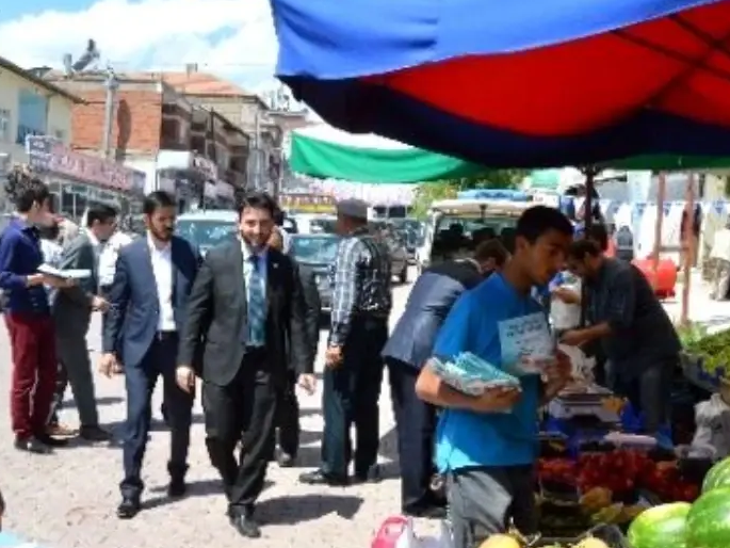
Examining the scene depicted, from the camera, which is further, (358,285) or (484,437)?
(358,285)

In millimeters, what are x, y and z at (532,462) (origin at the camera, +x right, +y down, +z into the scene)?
(667, 753, 4555)

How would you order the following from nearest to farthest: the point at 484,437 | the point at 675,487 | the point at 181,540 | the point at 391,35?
1. the point at 391,35
2. the point at 484,437
3. the point at 675,487
4. the point at 181,540

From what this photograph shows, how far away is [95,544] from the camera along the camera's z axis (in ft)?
21.7

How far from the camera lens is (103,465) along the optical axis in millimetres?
8602

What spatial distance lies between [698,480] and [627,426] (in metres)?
1.26

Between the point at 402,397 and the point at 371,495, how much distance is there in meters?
0.87

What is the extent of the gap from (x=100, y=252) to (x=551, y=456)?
6973 millimetres

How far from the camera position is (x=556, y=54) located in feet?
17.5

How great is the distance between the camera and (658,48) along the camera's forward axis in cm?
509

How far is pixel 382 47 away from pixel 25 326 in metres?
6.16

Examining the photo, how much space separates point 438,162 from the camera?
9.79 metres

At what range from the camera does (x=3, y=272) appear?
8.65m

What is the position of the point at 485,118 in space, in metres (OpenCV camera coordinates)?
(0.65, -0.84, 6.14)

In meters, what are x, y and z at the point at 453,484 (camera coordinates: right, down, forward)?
(0.35, 0.85, 4.55)

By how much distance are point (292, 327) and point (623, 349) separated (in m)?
2.57

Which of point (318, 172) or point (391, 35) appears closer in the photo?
point (391, 35)

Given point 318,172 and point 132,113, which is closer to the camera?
point 318,172

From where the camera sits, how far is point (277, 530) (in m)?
7.10

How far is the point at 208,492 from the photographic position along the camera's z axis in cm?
795

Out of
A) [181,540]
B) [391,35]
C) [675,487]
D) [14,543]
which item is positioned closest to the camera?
[14,543]

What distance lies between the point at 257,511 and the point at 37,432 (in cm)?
249

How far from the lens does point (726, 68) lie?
237 inches
